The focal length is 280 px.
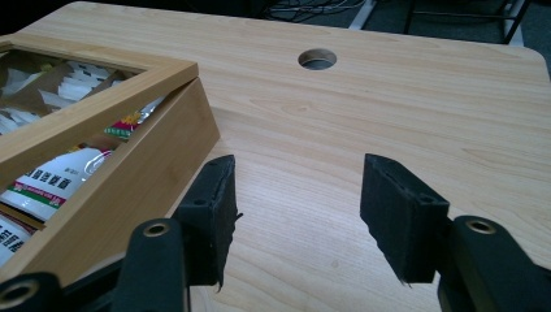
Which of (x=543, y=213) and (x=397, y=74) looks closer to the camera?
(x=543, y=213)

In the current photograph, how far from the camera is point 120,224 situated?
0.197 meters

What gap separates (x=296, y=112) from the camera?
1.001 feet

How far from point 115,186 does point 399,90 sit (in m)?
0.290

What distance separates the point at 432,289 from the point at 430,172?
0.098m

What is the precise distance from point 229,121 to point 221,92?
52 mm

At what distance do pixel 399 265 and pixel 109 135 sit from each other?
0.685 ft

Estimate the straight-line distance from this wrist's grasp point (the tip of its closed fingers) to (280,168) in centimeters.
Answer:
14.9

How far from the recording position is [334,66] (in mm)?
350

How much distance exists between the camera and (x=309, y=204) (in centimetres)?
23.5

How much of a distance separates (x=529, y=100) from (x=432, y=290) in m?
0.233

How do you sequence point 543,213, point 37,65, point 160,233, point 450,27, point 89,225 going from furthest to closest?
point 450,27
point 37,65
point 543,213
point 89,225
point 160,233

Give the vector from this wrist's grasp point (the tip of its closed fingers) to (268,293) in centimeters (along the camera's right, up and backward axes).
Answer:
(-1.3, -8.8, -8.2)

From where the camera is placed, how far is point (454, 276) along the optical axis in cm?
6.5

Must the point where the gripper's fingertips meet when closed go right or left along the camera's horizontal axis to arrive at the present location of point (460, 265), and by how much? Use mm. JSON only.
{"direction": "right", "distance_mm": 31}

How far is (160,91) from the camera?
203mm

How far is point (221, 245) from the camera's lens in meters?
0.077

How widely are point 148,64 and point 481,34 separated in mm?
1868

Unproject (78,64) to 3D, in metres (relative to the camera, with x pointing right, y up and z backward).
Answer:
(-0.192, 0.089, -0.274)

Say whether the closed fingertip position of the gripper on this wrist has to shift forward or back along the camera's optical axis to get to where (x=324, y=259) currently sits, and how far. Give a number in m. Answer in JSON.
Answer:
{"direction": "forward", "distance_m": 0.094}

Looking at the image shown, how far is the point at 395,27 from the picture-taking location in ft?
5.360

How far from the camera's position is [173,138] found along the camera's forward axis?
8.92 inches

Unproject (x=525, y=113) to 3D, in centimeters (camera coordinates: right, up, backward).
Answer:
(24.4, 4.1, -27.3)

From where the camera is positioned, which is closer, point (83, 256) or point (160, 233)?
point (160, 233)

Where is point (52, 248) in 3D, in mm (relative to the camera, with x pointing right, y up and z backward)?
(-124, -52, -156)

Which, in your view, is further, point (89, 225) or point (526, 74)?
point (526, 74)

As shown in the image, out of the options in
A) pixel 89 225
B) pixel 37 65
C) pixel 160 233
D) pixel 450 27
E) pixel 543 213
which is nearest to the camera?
pixel 160 233
